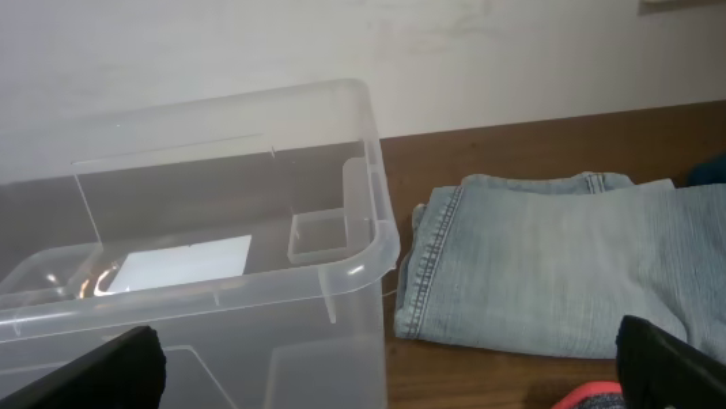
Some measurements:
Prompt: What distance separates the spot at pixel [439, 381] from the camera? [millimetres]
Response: 288 mm.

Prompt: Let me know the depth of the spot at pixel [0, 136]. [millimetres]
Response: 410 mm.

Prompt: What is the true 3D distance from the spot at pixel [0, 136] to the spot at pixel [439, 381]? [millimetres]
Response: 442 mm.

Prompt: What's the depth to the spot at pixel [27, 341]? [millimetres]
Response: 217 mm.

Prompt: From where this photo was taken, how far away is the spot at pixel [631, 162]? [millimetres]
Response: 495 mm.

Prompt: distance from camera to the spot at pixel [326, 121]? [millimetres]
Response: 429 mm.

